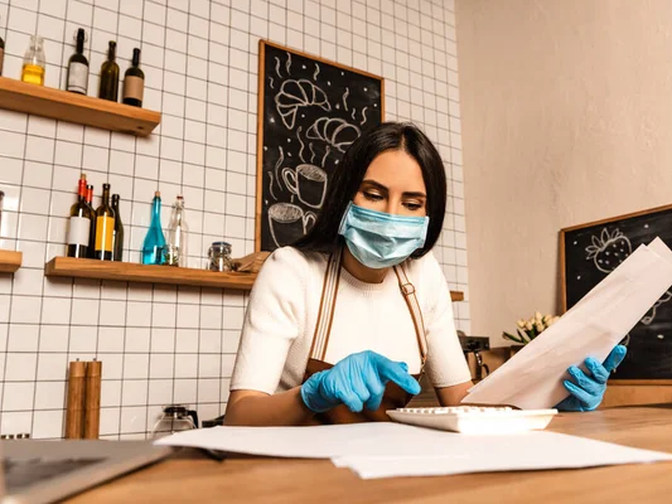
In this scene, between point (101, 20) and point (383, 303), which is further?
point (101, 20)

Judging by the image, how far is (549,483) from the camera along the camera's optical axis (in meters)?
0.38

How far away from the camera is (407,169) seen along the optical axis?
1365 mm

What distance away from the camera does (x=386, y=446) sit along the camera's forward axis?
1.61 ft

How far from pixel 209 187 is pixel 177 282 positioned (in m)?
0.42

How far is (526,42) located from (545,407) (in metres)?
2.20

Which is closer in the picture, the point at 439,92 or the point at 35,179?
the point at 35,179

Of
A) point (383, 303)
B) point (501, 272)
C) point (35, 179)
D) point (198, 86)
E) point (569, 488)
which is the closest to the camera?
point (569, 488)

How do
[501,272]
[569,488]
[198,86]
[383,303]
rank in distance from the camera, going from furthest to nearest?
[501,272] → [198,86] → [383,303] → [569,488]

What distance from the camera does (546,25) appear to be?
2.73 m

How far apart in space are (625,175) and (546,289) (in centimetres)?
58

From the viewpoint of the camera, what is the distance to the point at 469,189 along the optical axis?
312 centimetres

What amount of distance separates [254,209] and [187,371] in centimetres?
71

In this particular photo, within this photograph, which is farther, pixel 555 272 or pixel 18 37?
pixel 555 272

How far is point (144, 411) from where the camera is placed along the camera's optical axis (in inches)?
82.4

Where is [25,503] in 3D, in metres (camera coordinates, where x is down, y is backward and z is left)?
(0.12, -0.28, 0.15)

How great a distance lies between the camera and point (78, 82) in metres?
2.06

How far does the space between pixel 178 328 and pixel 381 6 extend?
1.98 meters

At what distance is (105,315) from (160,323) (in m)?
0.20

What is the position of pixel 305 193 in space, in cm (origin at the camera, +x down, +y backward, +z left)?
(-26, -263, 14)

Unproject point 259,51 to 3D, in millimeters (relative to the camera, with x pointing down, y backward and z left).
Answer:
(-896, -2614, 343)

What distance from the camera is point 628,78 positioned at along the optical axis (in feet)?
7.64

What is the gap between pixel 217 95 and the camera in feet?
8.07
